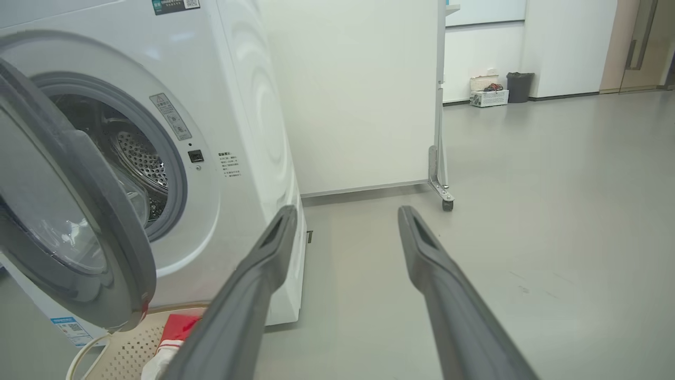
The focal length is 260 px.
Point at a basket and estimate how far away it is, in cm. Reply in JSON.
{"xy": [479, 82], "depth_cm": 322.6}
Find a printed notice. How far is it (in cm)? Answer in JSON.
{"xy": [160, 101], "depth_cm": 42.4}
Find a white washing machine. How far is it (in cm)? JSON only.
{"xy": [151, 69], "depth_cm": 39.0}
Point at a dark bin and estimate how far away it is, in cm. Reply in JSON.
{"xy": [519, 79], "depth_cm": 298.4}
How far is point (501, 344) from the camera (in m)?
0.06
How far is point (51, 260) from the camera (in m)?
0.48
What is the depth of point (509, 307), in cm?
64.1
